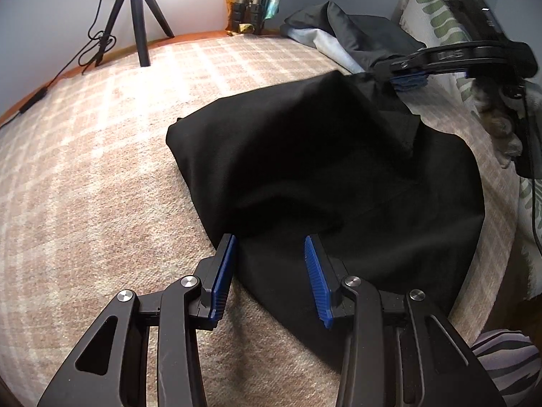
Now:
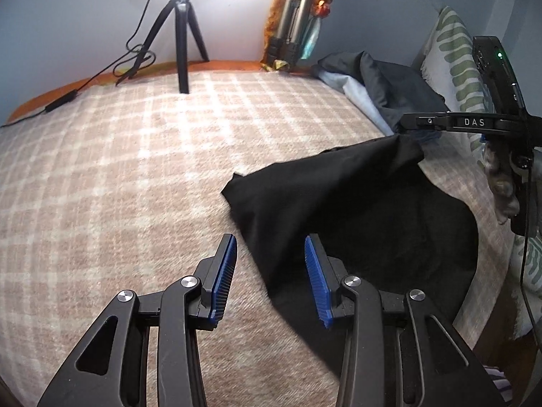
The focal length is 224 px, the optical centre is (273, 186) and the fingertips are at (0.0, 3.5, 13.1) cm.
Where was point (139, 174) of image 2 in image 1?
[95, 145]
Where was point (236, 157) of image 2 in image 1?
[190, 111]
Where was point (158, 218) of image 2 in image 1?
[107, 181]
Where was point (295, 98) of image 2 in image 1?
[260, 55]
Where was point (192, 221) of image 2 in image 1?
[139, 178]
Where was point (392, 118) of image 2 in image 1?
[365, 60]
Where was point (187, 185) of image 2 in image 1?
[138, 144]
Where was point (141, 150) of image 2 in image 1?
[99, 123]
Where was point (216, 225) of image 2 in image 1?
[163, 179]
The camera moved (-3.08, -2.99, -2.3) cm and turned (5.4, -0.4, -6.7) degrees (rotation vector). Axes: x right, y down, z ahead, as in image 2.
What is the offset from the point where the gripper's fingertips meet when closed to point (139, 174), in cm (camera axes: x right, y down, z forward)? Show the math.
Match in image 1: (95, 145)
Lens distortion: too large to triangulate
Depth by eye ≈ 17.5 cm
Right of the camera ≈ -12.0 cm
Down from the camera ≈ -1.0 cm
From the fingertips = (right, down, depth) - fingertips = (-12.0, -1.0, 17.5) - (0.0, 3.5, 13.1) = (-12.0, -4.5, 4.4) cm
Between the fingers? no
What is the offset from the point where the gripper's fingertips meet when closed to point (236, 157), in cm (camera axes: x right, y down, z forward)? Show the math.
Match in image 1: (190, 111)
Lens distortion: too large to triangulate
Depth by eye ≈ 21.5 cm
Right of the camera = (x - centre x) × depth / focal length = (236 - 273) × 21.5 / 224 = -3.6 cm
Down from the camera = (y - centre y) × depth / focal length = (157 - 186) × 21.5 / 224 = -2.8 cm
From the fingertips = (right, down, depth) - fingertips = (-3.6, -2.8, 21.5) - (0.0, 3.5, 13.1) = (-3.6, -6.3, 8.4) cm
Between the fingers? no
